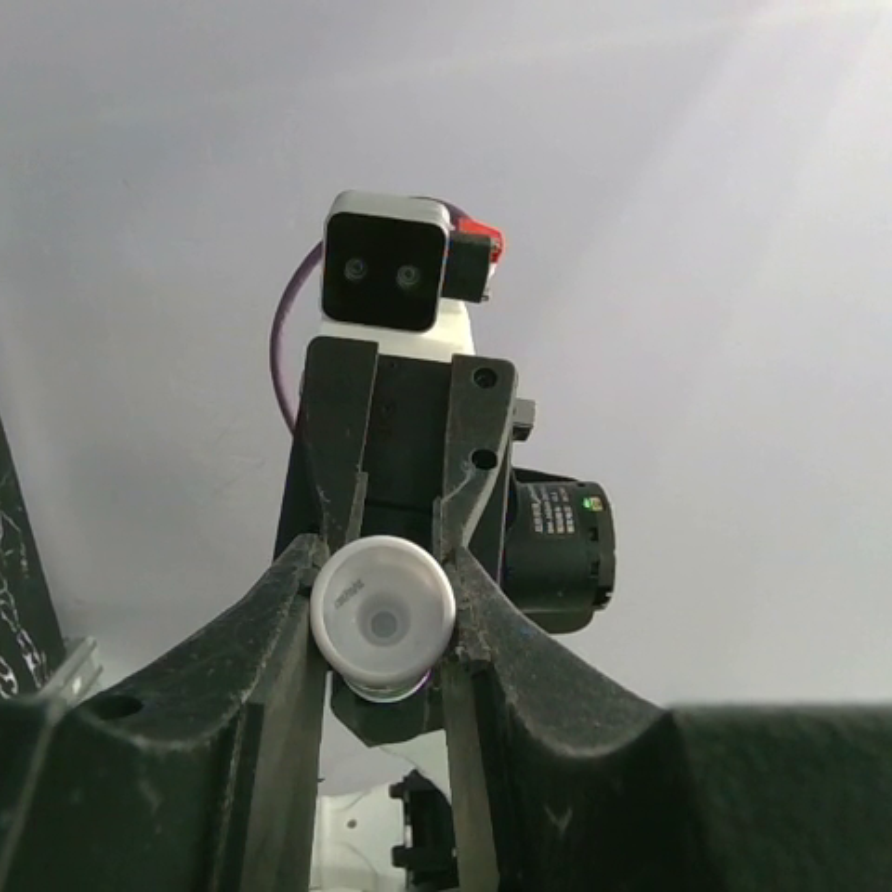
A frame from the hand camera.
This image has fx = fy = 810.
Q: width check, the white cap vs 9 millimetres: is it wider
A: yes
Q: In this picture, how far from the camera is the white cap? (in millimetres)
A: 117 millimetres
